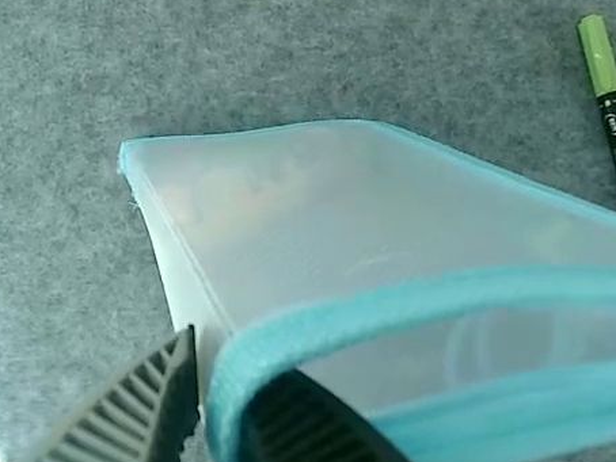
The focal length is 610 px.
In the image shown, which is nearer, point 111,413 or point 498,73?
point 111,413

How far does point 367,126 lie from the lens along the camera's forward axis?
299 millimetres

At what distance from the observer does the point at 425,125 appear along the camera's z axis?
0.301m

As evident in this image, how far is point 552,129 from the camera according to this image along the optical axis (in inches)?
11.90

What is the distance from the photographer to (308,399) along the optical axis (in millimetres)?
107

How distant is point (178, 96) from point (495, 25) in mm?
157

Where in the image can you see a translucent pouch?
(377,239)

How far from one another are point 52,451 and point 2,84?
0.258 metres

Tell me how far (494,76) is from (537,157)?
0.044m

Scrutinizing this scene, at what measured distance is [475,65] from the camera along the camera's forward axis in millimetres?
306

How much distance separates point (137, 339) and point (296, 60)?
155mm

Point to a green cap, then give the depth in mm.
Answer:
(601, 58), 299 mm

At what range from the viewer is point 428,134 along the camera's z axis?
30.0 centimetres

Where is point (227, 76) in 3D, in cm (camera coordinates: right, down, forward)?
(-3.9, -7.5, 30.2)

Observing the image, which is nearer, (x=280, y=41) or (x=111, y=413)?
(x=111, y=413)

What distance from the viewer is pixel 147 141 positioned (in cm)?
29.2

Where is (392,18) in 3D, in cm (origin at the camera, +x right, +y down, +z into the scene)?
(4.1, -10.3, 30.8)

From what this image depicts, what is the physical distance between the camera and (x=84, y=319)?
282 millimetres
